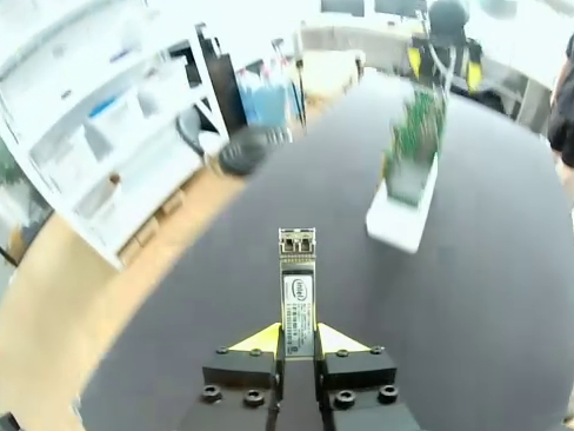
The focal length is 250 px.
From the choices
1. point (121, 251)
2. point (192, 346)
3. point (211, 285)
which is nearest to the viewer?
point (192, 346)

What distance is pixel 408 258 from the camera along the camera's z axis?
305mm

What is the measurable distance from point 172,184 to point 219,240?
1.286m

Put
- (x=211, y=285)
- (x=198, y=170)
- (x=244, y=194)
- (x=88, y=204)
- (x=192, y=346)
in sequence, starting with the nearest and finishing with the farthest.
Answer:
(x=192, y=346) → (x=211, y=285) → (x=244, y=194) → (x=88, y=204) → (x=198, y=170)

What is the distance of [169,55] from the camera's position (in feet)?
4.664

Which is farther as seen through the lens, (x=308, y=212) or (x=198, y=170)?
(x=198, y=170)

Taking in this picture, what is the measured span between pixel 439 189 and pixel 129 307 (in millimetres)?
1477

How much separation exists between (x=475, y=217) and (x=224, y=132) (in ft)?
5.510

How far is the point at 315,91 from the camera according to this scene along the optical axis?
5.037ft

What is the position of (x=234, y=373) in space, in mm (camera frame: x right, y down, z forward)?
(-20, 56, 74)

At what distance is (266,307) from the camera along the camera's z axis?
290mm

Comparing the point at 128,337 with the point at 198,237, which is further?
the point at 198,237

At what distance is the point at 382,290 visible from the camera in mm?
283

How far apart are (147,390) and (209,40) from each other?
202.2cm

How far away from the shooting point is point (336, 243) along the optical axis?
0.337 metres

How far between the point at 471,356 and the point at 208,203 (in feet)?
5.123

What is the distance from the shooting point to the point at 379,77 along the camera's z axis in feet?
2.360

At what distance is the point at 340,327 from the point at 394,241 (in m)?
0.144

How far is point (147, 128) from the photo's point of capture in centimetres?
115.3

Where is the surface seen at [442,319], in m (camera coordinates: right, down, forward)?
(0.192, 0.126, 0.241)

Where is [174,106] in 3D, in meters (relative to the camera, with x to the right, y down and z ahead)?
(-0.660, -0.645, 1.247)

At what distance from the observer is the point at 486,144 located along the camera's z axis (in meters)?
0.443
